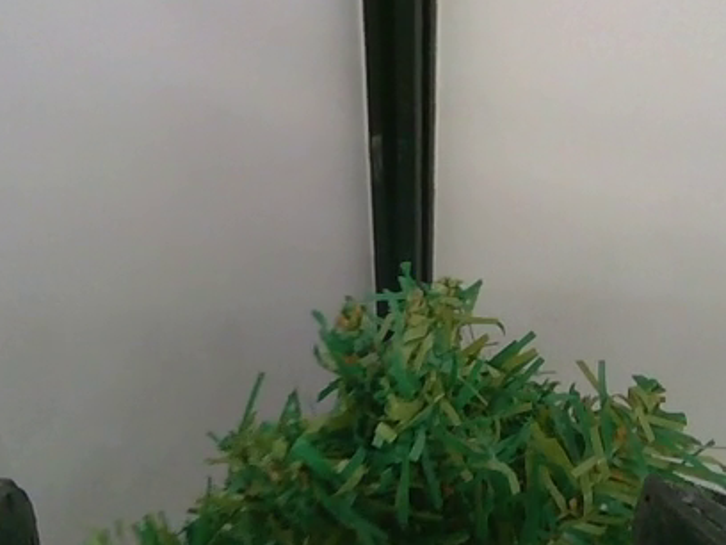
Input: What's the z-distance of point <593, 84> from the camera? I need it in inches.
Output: Approximately 14.0 in
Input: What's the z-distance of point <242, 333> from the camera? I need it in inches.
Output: Approximately 13.6 in
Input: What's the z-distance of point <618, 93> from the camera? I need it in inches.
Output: Approximately 13.8 in
